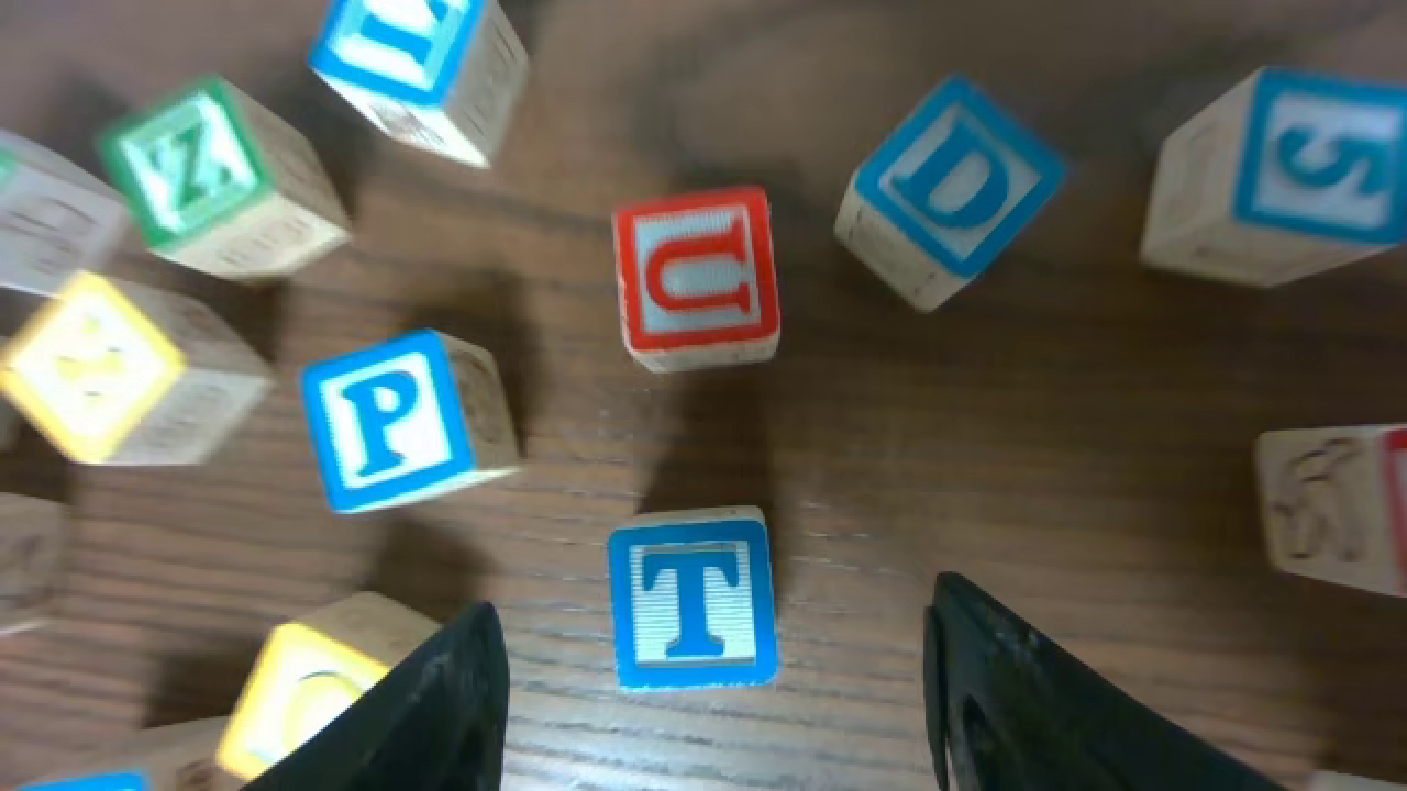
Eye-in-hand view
Prompt: Can I get the width of the wooden cube at <216, 172>?
Response: Around 0.04 m

Prompt: Need depth of the yellow block at <91, 361> from the camera.
Response: Around 0.14 m

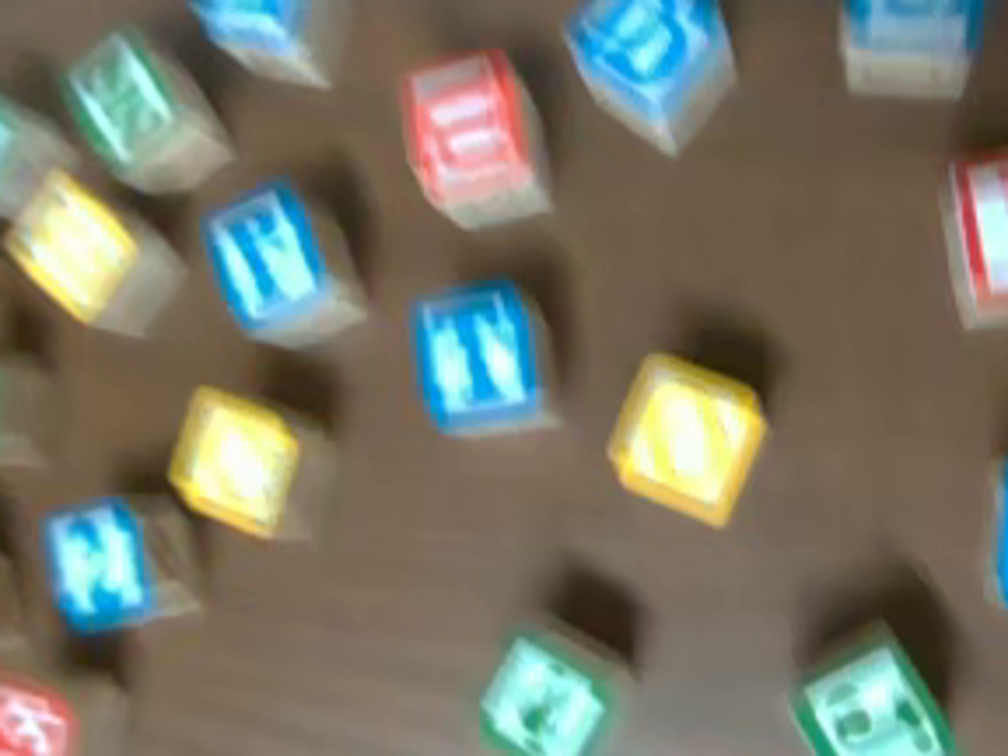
Prompt: Can I get the width of the yellow block at <694, 425>?
Response: Around 0.03 m

Prompt: Need depth of the yellow block at <694, 425> from the camera.
Response: Around 0.29 m

